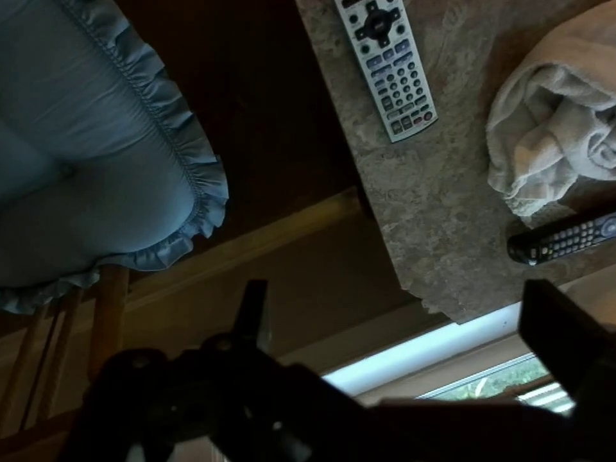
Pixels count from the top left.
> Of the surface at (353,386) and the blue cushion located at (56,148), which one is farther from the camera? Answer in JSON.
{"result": "surface at (353,386)"}
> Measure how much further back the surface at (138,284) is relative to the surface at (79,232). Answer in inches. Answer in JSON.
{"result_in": 24.9}
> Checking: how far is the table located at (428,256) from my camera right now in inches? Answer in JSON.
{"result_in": 22.8}
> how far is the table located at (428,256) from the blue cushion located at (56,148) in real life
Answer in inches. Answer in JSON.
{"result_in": 17.6}
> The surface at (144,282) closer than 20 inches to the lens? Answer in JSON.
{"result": false}
